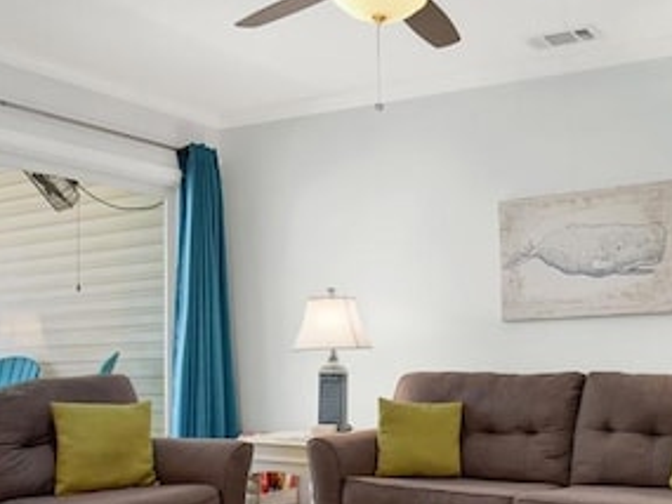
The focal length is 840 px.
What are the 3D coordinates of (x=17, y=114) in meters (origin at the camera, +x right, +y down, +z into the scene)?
(-1.53, -0.66, 4.65)

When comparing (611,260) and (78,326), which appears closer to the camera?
(611,260)

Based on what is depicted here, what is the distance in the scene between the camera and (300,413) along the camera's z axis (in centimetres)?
518

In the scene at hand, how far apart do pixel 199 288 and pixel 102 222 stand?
25.2 inches

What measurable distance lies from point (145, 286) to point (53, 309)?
0.65 metres

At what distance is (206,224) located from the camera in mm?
5423

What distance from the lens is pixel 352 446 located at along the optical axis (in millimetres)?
3815

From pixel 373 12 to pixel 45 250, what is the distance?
2823 mm

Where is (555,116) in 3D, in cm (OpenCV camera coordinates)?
(114, -70, 435)

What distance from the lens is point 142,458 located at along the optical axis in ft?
12.3

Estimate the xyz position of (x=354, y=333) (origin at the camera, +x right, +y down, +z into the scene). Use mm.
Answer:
(107, 434, 4499)

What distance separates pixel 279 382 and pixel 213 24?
2.16 meters

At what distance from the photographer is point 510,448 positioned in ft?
12.3

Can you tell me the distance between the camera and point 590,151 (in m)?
4.21

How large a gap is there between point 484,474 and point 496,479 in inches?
2.6

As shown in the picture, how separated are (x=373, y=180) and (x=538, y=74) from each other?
1.15m

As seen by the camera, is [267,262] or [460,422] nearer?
[460,422]

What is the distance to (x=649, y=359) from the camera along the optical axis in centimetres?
393

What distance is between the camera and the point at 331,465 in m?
3.72

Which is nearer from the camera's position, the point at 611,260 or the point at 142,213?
the point at 611,260

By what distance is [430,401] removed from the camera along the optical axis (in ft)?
13.5
